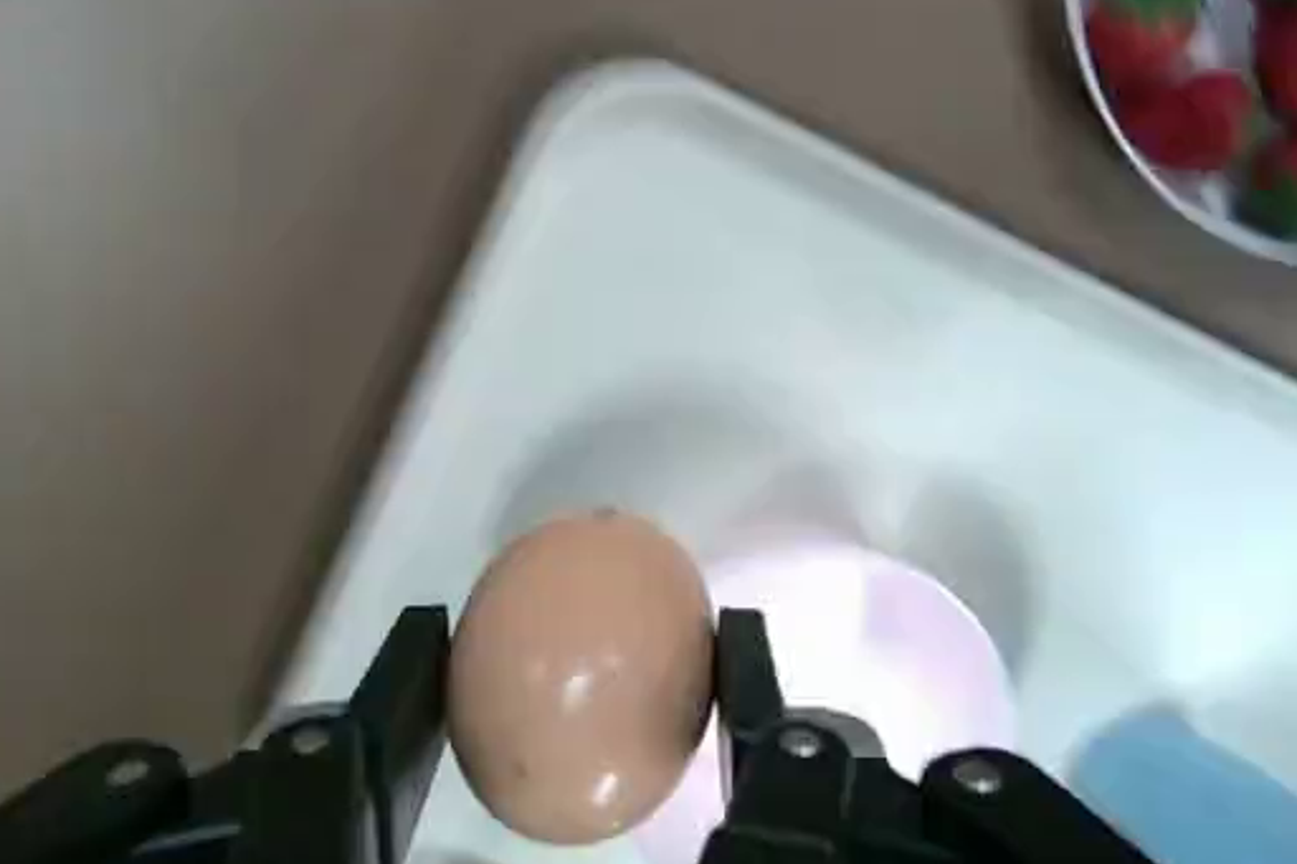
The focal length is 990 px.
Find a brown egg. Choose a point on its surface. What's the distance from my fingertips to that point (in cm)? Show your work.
Where the fingertips would meet: at (585, 665), depth ≈ 15.6 cm
Brown egg: at (578, 675), depth ≈ 13.5 cm
Forward = object depth − fingertip depth = 13.5 − 15.6 = -2.1 cm
Right of the fingertips ≈ 0.0 cm
Down from the fingertips ≈ -0.5 cm
Straight-line distance = √(forward² + right² + down²) = √((-2.1)² + 0.0² + (-0.5)²) = 2.2 cm
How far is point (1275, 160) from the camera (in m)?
0.282
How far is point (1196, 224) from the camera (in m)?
0.305
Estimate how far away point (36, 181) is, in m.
0.270
